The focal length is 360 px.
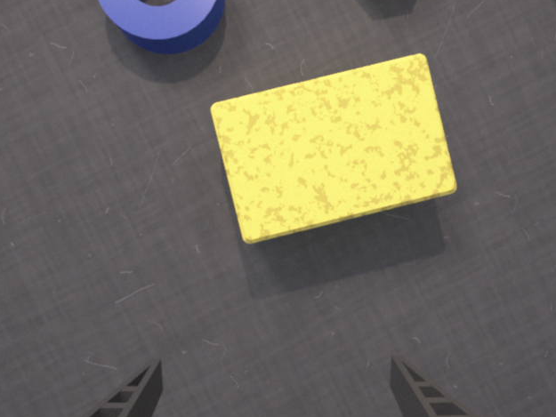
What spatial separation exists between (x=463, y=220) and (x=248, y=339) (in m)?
0.144

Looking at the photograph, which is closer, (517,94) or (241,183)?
(241,183)

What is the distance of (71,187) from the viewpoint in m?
0.208

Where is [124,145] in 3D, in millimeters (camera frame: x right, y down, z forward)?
(-88, -37, 208)

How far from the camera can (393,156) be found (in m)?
0.177

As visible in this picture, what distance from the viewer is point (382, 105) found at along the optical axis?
176mm

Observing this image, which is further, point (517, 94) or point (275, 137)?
point (517, 94)

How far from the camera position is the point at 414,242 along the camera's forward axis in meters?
0.211

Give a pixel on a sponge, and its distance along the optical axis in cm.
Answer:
(334, 148), 17.6 cm

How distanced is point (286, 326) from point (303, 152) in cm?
10.3

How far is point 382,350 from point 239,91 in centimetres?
17.4

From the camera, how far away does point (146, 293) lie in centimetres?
21.0

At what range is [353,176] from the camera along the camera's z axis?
17.7 cm

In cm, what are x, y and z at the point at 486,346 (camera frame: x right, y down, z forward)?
(12.4, 8.2, 21.3)

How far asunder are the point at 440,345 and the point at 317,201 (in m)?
0.120

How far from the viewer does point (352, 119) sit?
0.176 metres

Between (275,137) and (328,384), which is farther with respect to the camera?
(328,384)

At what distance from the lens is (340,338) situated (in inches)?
8.32
